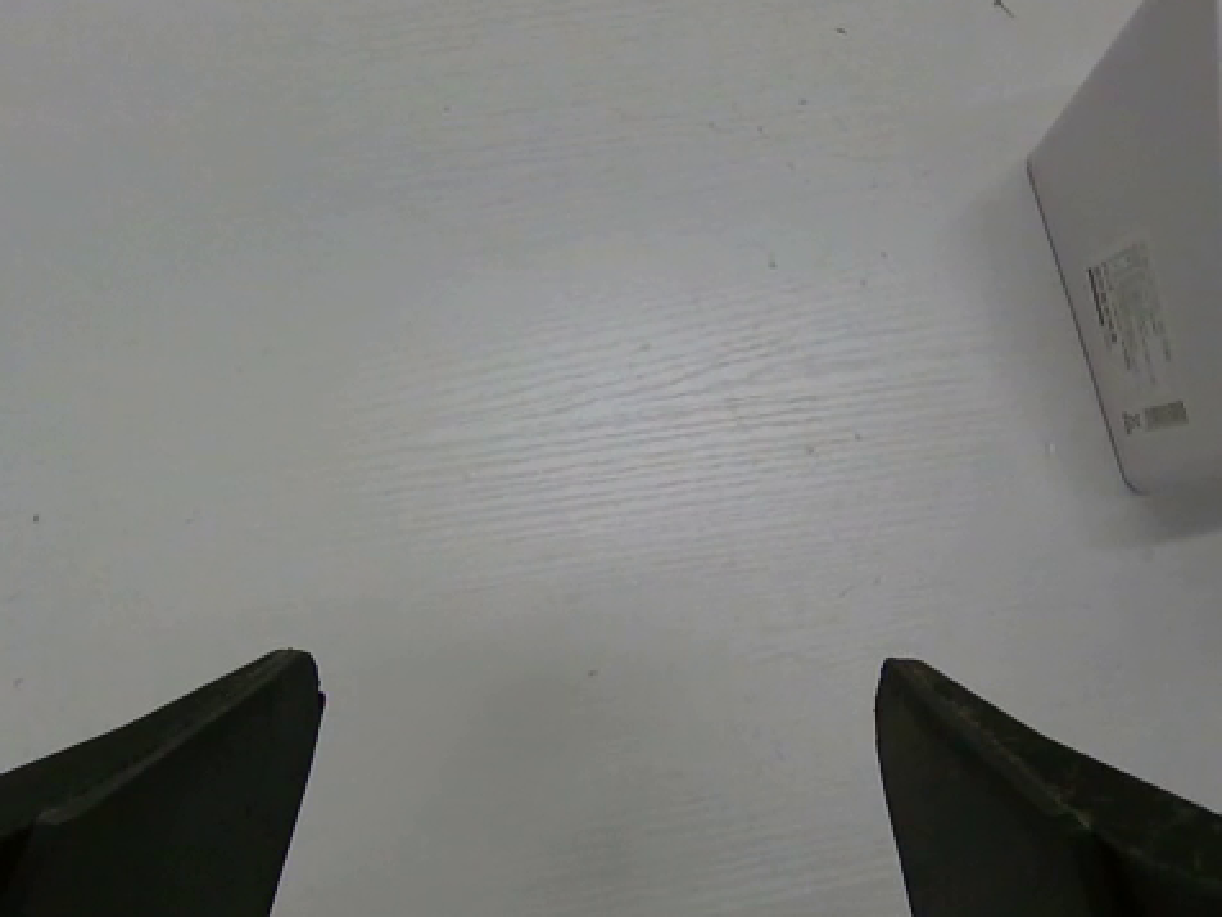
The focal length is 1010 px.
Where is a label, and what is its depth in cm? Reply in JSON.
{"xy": [1123, 281], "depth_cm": 34.2}
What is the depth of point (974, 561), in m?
0.378
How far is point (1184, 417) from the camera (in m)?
0.327
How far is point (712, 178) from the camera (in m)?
0.391
